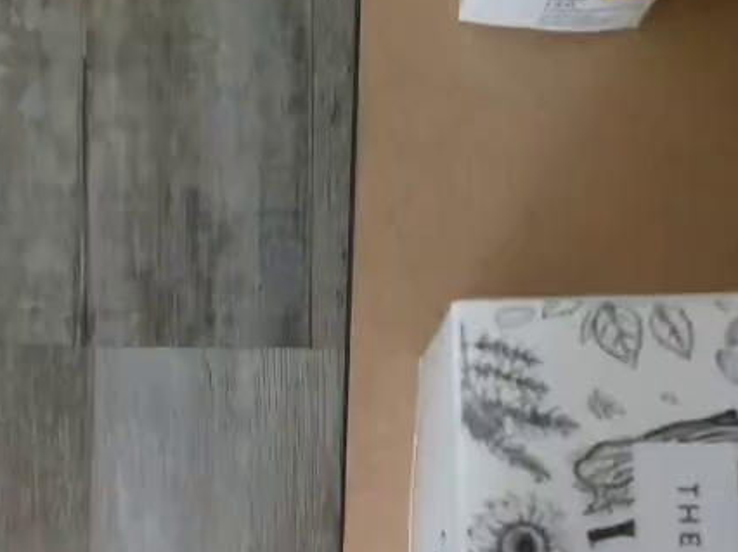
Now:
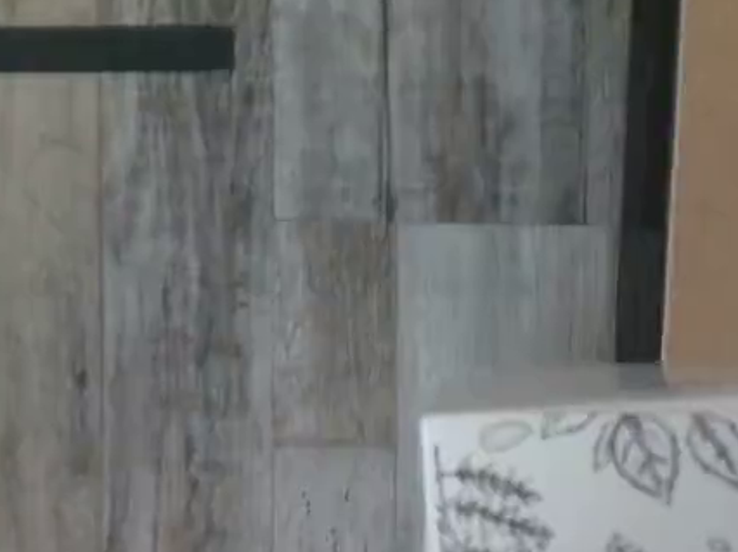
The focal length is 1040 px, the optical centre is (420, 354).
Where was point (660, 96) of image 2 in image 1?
hidden
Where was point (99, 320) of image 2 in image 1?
out of view
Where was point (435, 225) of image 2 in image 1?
[139, 349]
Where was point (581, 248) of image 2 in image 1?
[307, 372]
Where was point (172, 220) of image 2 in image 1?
out of view
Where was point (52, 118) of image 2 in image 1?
out of view
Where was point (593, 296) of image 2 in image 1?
[321, 428]
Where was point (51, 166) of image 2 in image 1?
out of view
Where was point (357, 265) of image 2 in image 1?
[47, 394]
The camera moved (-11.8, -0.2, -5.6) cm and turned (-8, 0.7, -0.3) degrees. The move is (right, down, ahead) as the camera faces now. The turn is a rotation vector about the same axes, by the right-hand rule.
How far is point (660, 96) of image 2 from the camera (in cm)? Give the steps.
In image 1: hidden, so can't triangulate
Depth: about 44.1 cm
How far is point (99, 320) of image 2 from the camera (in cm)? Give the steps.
In image 1: out of view, so can't triangulate
Depth: about 44.4 cm
